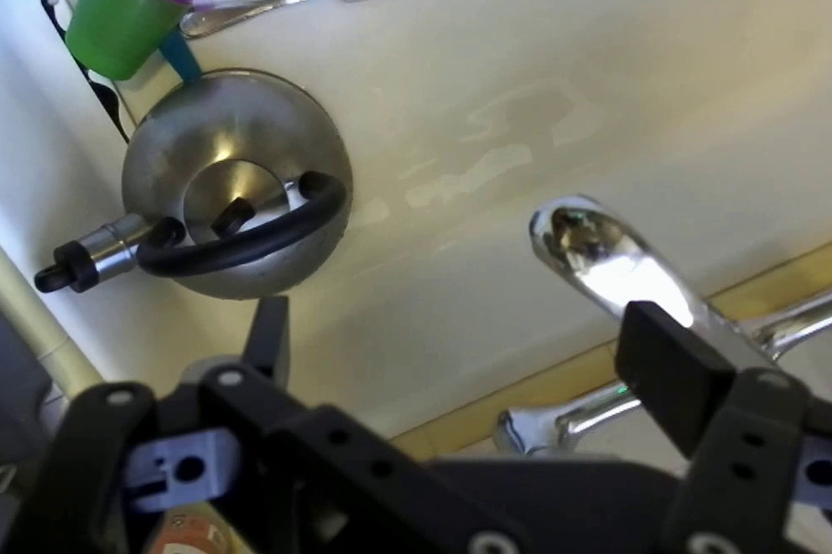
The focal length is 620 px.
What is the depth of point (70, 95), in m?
0.524
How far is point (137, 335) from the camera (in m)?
0.504
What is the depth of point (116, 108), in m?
0.536
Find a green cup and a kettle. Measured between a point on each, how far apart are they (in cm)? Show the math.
Green cup: pixel (124, 20), depth ≈ 46.3 cm
Kettle: pixel (236, 165), depth ≈ 43.2 cm
Difference in the image plane ≈ 14.4 cm
Depth difference = 46.3 - 43.2 = 3.1 cm
Straight-line distance = √(difference in the image plane² + depth difference²) = √(14.4² + 3.1²) = 14.7 cm
